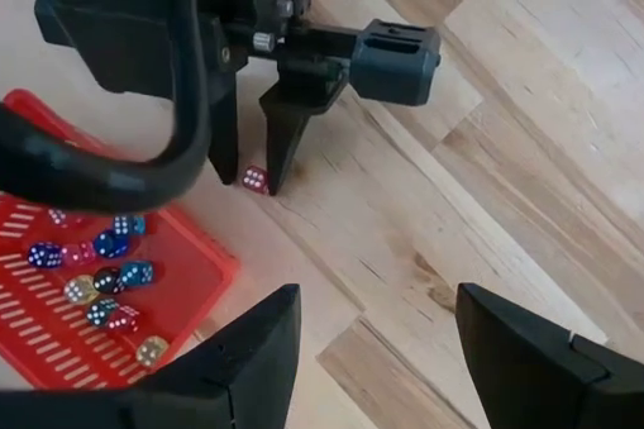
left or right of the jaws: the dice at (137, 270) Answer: left
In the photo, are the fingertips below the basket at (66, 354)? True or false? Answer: false
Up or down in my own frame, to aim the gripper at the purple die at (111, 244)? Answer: down
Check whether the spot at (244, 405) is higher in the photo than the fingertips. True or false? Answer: false
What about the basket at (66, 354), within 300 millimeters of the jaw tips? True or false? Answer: true
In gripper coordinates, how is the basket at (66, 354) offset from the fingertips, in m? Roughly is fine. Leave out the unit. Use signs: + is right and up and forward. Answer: [-0.17, -0.09, 0.09]
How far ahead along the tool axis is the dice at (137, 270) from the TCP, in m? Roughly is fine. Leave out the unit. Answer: 0.13
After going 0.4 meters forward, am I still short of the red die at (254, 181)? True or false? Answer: false
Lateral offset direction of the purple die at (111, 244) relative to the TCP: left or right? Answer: left
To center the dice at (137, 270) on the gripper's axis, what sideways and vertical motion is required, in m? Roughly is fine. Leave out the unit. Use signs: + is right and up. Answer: [-0.14, -0.05]
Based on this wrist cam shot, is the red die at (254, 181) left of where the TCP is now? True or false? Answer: true
